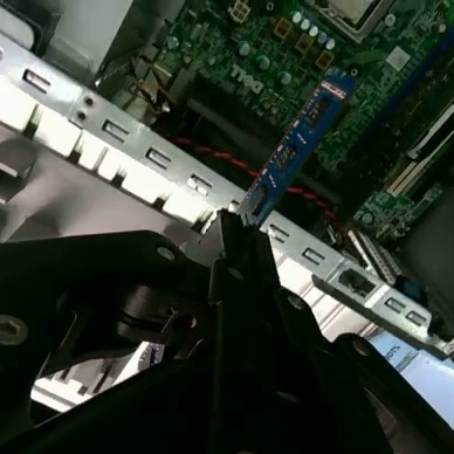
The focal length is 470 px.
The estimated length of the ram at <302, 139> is 5.6 centimetres.
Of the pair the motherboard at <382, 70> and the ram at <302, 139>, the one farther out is the motherboard.
